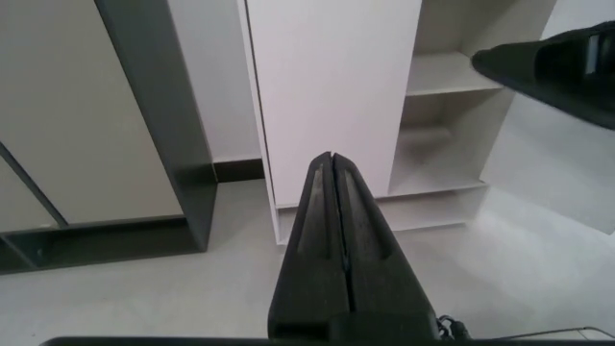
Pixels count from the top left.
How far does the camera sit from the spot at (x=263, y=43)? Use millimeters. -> 432 mm
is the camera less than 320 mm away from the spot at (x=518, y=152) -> no
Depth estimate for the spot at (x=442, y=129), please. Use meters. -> 0.811 m
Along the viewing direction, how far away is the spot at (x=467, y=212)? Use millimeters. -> 739 mm
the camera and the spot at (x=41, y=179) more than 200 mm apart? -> yes
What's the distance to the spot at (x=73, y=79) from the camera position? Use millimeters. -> 439 mm
